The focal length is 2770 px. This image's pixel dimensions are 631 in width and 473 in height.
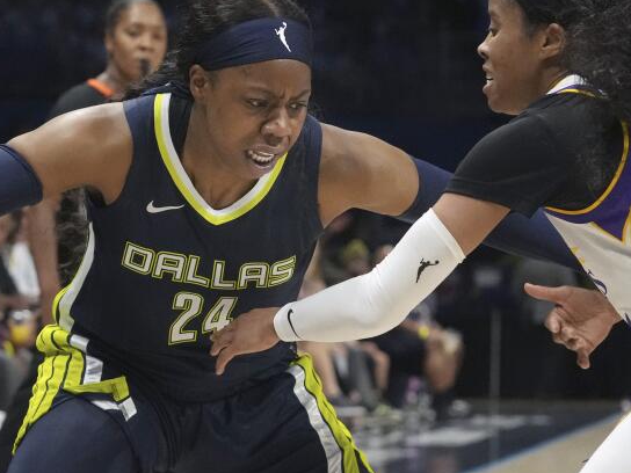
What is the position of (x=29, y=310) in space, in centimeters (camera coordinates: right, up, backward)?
(-152, -39, -1473)

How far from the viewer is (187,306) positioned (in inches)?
253

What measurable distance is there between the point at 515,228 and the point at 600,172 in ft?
5.13

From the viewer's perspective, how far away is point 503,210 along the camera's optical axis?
528 cm

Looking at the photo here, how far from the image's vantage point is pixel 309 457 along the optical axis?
6482 mm

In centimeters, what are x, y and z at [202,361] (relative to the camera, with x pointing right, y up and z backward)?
(-27, -29, -653)

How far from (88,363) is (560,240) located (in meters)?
1.21

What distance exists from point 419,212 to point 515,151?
1724 mm

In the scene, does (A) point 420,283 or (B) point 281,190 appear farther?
(B) point 281,190

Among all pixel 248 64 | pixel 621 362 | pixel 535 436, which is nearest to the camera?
pixel 248 64

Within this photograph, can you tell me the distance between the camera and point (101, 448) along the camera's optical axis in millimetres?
6046

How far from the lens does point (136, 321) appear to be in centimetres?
646

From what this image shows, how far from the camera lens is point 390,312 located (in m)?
5.50

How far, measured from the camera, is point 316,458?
6474 millimetres

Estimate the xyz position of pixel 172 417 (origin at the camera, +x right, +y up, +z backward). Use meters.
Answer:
(-0.33, -0.42, -6.44)

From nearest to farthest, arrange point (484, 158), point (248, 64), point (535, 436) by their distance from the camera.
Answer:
point (484, 158) → point (248, 64) → point (535, 436)

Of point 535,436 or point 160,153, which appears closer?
point 160,153

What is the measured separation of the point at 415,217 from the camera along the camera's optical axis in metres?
6.94

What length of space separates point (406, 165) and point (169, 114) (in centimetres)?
67

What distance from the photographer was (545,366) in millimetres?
26349

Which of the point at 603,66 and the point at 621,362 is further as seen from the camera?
the point at 621,362

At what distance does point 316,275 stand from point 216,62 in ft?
45.6

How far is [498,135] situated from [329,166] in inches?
58.8
